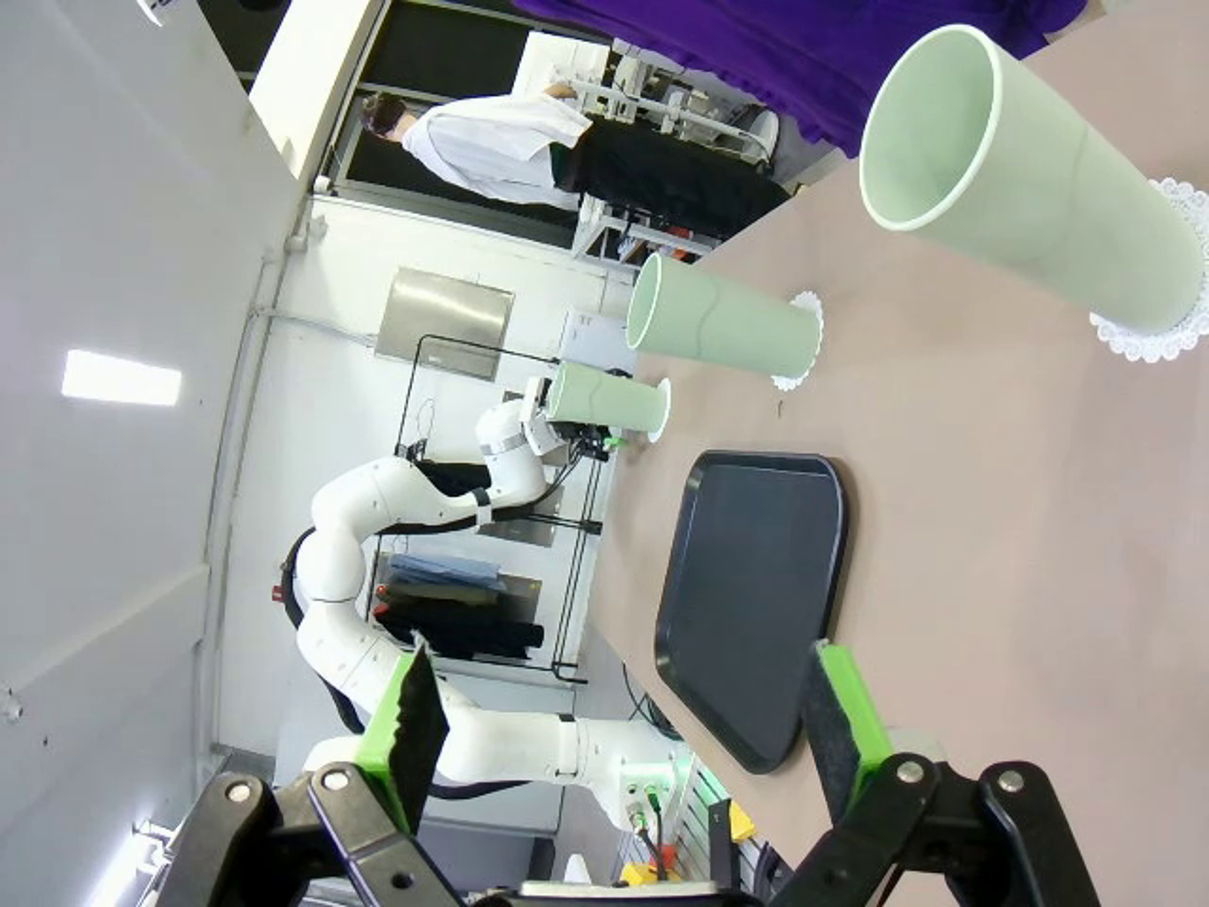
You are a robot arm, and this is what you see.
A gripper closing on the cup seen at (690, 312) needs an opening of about 7.2cm.
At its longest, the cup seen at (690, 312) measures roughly 17.6cm.
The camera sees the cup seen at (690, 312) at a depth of 56.6cm.
